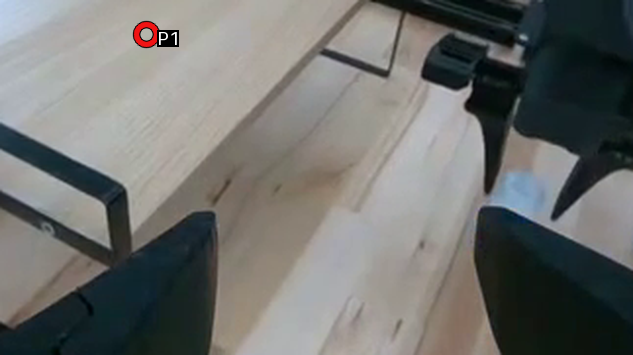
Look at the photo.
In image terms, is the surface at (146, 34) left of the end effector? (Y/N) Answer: Y
